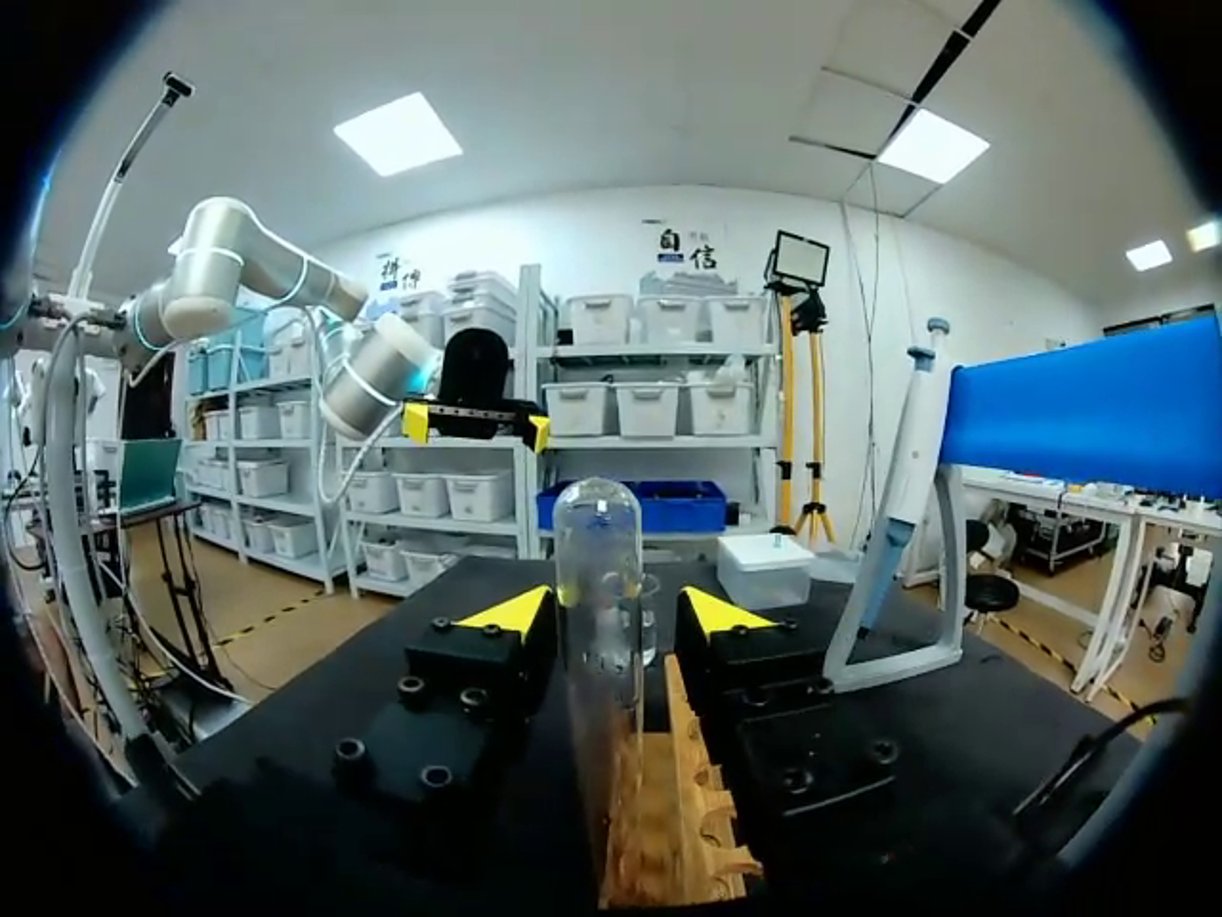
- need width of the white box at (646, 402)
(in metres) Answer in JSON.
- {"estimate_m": 0.24}
